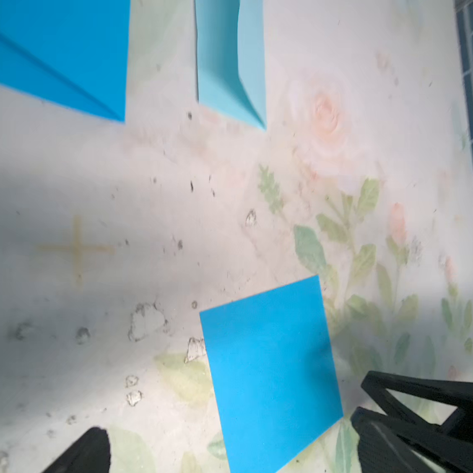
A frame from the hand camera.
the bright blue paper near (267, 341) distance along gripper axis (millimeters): 102
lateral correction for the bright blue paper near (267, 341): right
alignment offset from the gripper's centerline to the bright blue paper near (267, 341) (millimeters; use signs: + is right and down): (24, 51)
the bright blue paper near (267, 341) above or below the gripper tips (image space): above
